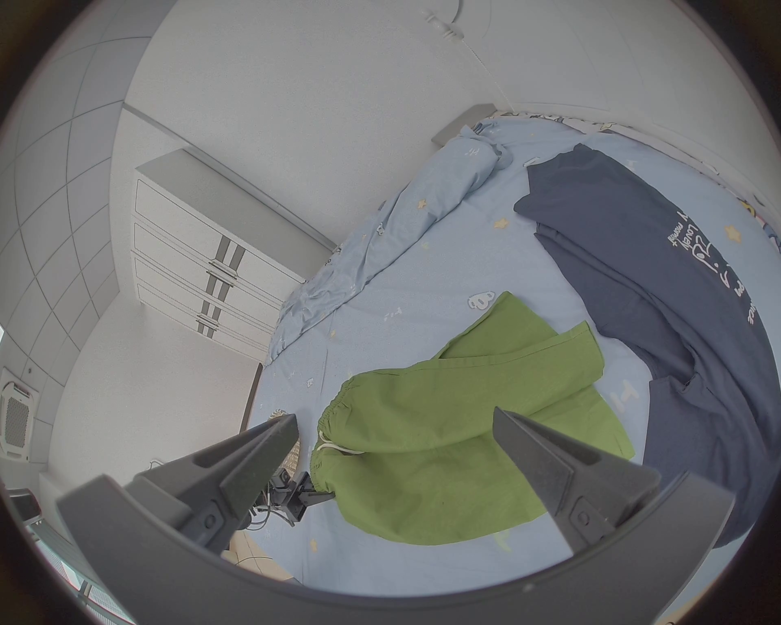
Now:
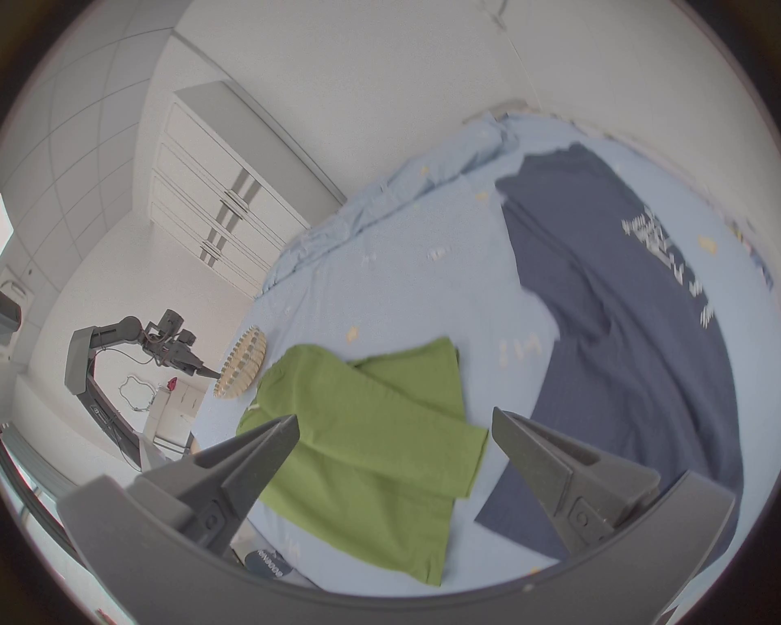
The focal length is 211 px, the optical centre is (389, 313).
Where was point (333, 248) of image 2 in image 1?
[342, 305]
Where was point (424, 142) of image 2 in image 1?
[399, 171]
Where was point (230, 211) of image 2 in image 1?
[218, 281]
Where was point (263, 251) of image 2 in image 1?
[261, 314]
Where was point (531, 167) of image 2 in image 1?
[542, 182]
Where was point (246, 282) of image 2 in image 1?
[250, 348]
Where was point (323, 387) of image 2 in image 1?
[400, 487]
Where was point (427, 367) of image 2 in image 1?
hidden
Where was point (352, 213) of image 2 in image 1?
[353, 263]
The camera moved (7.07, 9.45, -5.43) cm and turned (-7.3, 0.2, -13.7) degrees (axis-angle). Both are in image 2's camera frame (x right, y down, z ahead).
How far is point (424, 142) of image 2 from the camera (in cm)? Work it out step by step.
In image 1: (399, 171)
Lens distortion: too large to triangulate
Depth by eye ~ 123.8 cm
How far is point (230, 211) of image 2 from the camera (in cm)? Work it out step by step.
In image 1: (218, 281)
Lens distortion: too large to triangulate
Depth by eye ~ 134.1 cm
